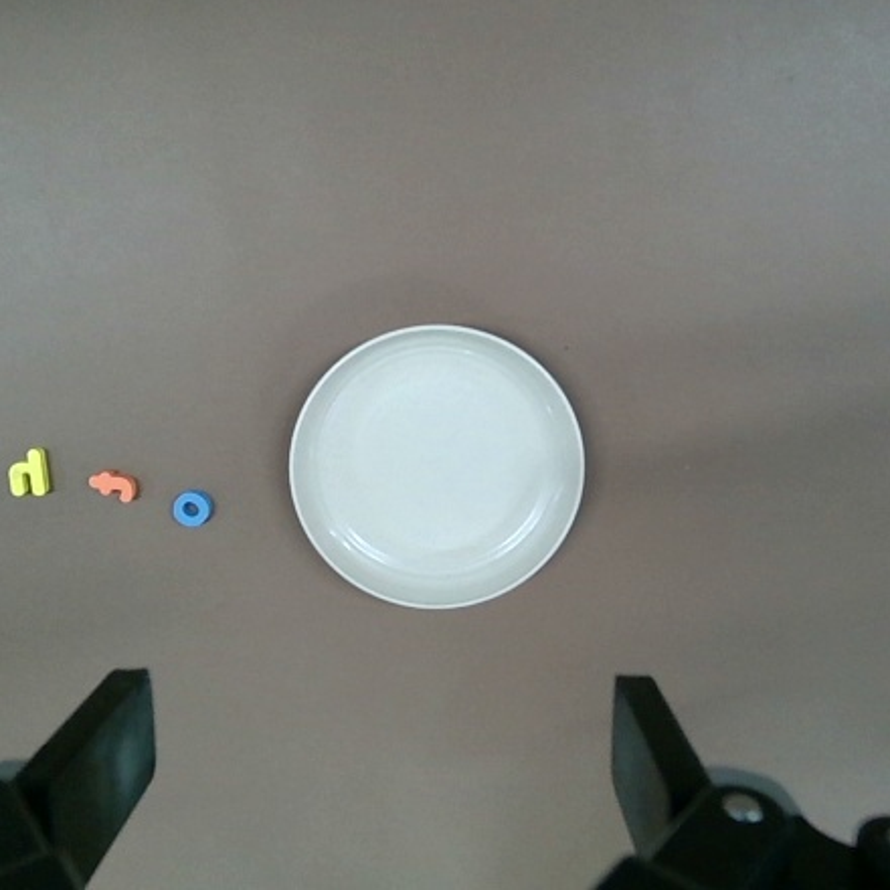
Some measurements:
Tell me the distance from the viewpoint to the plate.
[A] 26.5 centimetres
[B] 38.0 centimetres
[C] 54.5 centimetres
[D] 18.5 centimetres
C
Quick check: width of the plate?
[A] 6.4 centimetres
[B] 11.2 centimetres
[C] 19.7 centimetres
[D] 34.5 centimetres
C
